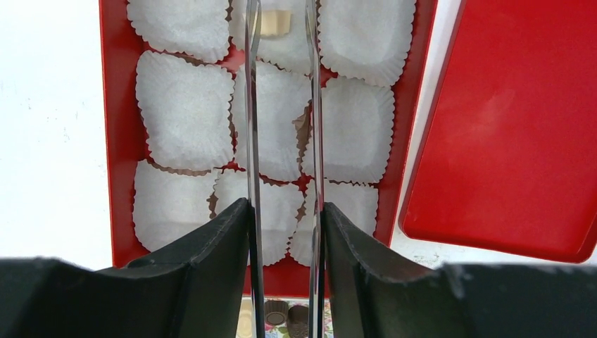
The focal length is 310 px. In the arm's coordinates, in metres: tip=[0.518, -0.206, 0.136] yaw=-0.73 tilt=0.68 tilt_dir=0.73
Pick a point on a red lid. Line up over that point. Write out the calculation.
Red lid: pixel (503, 191)
Going straight down, the gripper lands at: (280, 167)
Error right in the image ≈ 0.209 m
Error up in the image ≈ -0.028 m
Image right, in the arm's axes = (cos(yaw), sin(yaw)) = (cos(-0.73), sin(-0.73)) = (0.745, -0.667)
Image up, in the arm's axes = (-sin(yaw), cos(yaw)) = (0.667, 0.745)
Move = error right × image right + error up × image up = 0.209 × (0.745, -0.667) + (-0.028) × (0.667, 0.745) = (0.137, -0.160) m
Target = tip + move = (0.518, -0.206) + (0.137, -0.160) = (0.655, -0.366) m
Distance to move = √(0.137² + (-0.160)²) = 0.211 m
Lined up already (within 0.02 m)? 0.211 ≥ 0.02, so no
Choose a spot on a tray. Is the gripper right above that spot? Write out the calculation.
Tray: pixel (123, 47)
Going straight down, the gripper lands at: (280, 167)
Error right in the image ≈ -0.104 m
Error up in the image ≈ 0.087 m
Image right, in the arm's axes = (cos(yaw), sin(yaw)) = (cos(-0.73), sin(-0.73)) = (0.745, -0.667)
Image up, in the arm's axes = (-sin(yaw), cos(yaw)) = (0.667, 0.745)
Move = error right × image right + error up × image up = -0.104 × (0.745, -0.667) + 0.087 × (0.667, 0.745) = (-0.019, 0.134) m
Target = tip + move = (0.518, -0.206) + (-0.019, 0.134) = (0.499, -0.072) m
Distance to move = √((-0.019)² + 0.134²) = 0.135 m
Lined up (within 0.02 m)? 0.135 ≥ 0.02, so no
